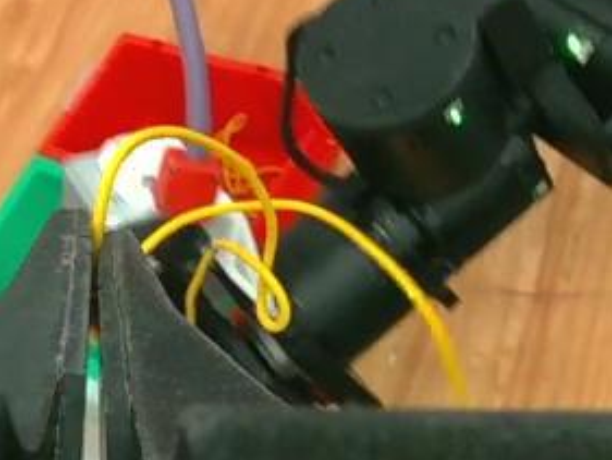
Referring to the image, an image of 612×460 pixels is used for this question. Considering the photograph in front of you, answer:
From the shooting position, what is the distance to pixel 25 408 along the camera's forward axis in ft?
0.241

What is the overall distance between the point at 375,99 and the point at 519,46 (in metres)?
0.054

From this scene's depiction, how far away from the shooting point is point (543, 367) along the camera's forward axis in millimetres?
604

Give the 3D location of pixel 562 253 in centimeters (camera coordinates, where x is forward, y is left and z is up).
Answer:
(63.6, -15.4, -1.2)

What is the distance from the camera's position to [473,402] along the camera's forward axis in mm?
600

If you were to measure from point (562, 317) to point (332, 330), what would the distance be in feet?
0.962

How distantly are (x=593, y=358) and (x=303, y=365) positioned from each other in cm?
29.9

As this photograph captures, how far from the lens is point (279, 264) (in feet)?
1.205

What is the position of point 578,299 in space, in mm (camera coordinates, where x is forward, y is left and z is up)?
(621, -158, -39)

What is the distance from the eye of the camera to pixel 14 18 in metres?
0.843

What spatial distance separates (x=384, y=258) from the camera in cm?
35.8

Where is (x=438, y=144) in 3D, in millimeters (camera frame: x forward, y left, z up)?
(312, -40, 28)

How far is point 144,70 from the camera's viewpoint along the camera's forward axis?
0.700m

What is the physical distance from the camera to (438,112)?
30.1 centimetres

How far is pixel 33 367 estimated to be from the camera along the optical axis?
8.5cm
